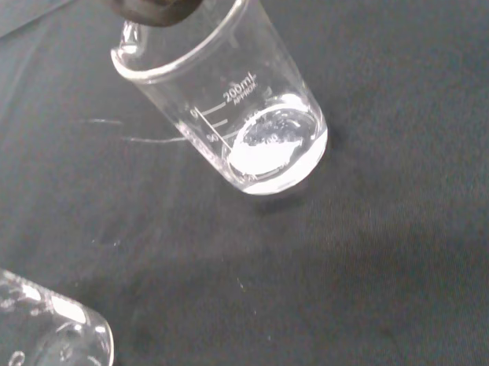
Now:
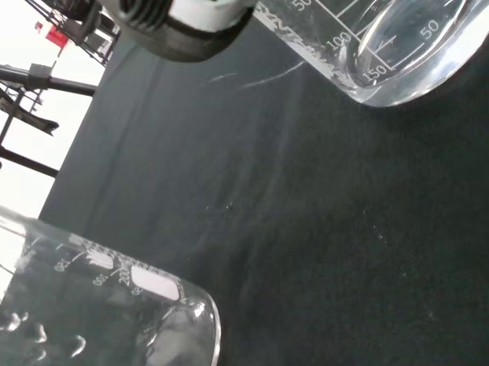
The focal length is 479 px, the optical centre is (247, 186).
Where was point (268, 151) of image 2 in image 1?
[154, 205]
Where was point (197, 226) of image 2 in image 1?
[84, 257]
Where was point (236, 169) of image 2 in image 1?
[123, 213]
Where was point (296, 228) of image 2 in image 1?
[180, 272]
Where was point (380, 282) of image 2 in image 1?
[240, 316]
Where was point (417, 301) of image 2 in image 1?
[262, 329]
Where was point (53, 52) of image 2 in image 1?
out of view
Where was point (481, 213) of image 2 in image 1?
[301, 279]
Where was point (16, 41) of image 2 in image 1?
out of view
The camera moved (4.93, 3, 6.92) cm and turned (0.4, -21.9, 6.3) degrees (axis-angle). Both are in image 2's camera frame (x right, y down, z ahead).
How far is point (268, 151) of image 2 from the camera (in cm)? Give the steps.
Same point in image 1: (154, 205)
Lens distortion: small
Without the rotation = (154, 205) rotated by (-0.4, 21.9, -6.3) degrees = (342, 208)
Parallax in x = 342 - 268 = 74 px
Pixels from centre = 342 - 247 = 95 px
Depth = (focal length * move right - pixels from centre * move ahead) / parallax = (479 * 4.93 - 95 * 6.92) / 74 = (2361.47 - 657.4) / 74 = 1704.07 / 74 = 23.0 cm
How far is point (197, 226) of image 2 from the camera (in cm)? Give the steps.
Same point in image 1: (84, 257)
Lens distortion: small
Without the rotation = (84, 257) rotated by (-0.4, 21.9, -6.3) degrees = (281, 264)
Parallax in x = 281 - 197 = 84 px
Pixels from centre = 281 - 247 = 34 px
Depth = (focal length * move right - pixels from centre * move ahead) / parallax = (479 * 4.93 - 34 * 6.92) / 84 = (2361.47 - 235.28) / 84 = 2126.19 / 84 = 25.3 cm
